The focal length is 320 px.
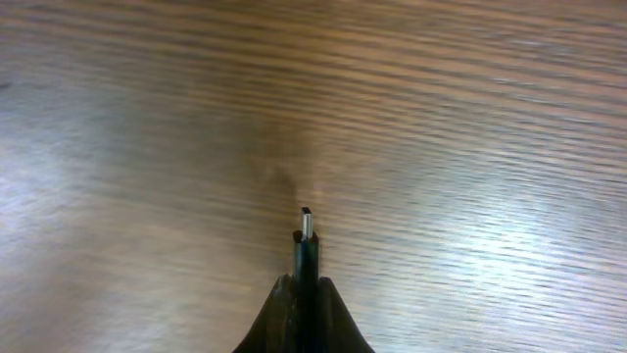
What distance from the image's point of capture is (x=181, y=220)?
9.8cm

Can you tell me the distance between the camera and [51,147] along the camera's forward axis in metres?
0.09

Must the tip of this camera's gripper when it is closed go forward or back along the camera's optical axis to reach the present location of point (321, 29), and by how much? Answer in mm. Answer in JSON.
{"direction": "back", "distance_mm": 20}

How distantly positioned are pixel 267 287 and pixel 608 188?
10.4 centimetres

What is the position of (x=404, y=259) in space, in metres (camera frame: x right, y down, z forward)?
(0.029, 0.026, 0.099)

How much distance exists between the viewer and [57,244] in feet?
0.34

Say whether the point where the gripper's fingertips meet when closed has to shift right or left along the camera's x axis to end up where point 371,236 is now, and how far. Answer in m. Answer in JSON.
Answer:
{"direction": "right", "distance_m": 0.019}

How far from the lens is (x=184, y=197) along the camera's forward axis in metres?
0.10

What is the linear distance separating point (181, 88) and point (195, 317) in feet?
0.26

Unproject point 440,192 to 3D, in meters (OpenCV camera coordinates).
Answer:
(0.037, 0.005, 0.090)

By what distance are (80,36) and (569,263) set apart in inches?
5.95

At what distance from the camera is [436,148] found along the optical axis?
8.5cm

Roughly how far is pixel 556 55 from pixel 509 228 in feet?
0.16

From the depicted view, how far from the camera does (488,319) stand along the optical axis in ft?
0.35

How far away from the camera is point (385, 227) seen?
95 millimetres

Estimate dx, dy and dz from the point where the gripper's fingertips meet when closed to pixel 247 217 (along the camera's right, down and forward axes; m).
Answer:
(-0.019, -0.022, 0.001)

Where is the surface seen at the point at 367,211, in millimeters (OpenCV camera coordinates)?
(17, 11, 93)

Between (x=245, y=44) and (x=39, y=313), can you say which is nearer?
(x=245, y=44)

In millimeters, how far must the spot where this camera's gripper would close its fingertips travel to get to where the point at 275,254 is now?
16

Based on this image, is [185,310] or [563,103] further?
[185,310]

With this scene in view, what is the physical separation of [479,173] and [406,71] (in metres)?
0.04

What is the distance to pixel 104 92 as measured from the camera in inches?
3.29

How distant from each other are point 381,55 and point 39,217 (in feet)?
0.38

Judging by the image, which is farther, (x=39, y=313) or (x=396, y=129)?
(x=39, y=313)

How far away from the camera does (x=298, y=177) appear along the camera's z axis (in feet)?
0.30
